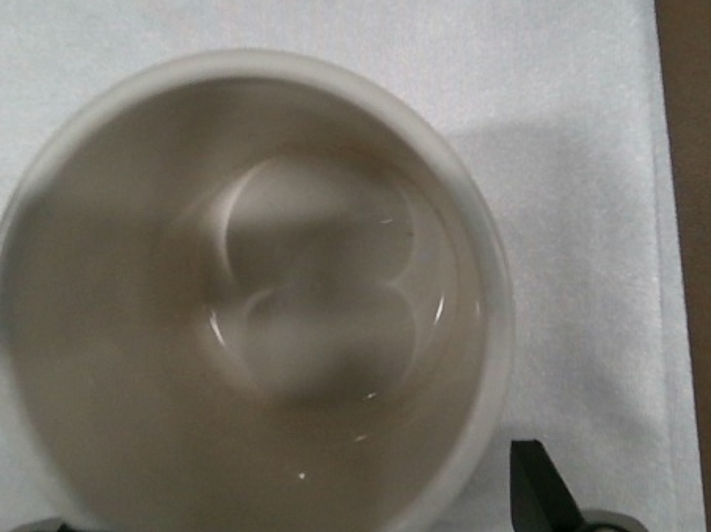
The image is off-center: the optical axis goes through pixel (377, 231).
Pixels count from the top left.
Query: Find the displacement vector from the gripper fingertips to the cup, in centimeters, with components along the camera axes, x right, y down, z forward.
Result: (-2.9, -3.6, 2.7)
